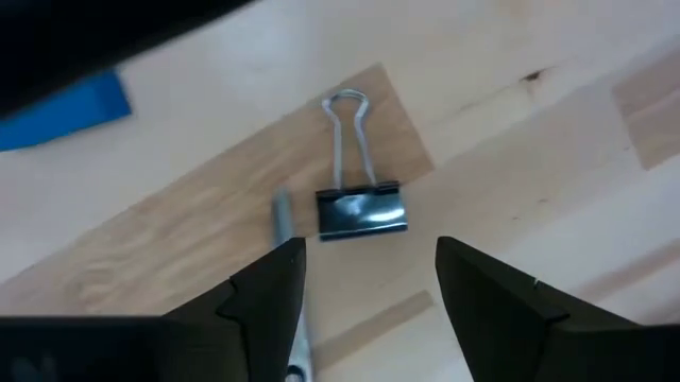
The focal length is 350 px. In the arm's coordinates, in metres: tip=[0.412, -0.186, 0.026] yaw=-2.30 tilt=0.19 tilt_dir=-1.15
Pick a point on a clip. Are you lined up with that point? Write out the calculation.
Clip: pixel (361, 210)
Spot straight below the gripper: (362, 230)
Offset right in the image ≈ 0.000 m
Offset up in the image ≈ 0.008 m
Image right, in the arm's axes = (cos(yaw), sin(yaw)) = (cos(-2.30), sin(-2.30)) = (-0.666, -0.746)
Image up, in the arm's axes = (-sin(yaw), cos(yaw)) = (0.746, -0.666)
Move = offset right × image right + offset up × image up = 0.000 × (-0.666, -0.746) + 0.008 × (0.746, -0.666) = (0.006, -0.005) m
New position = tip + move = (0.412, -0.186) + (0.006, -0.005) = (0.418, -0.191) m
Distance to move = √(0.006² + (-0.005)²) = 0.008 m
Lined up (within 0.02 m)? 0.008 < 0.02, so yes
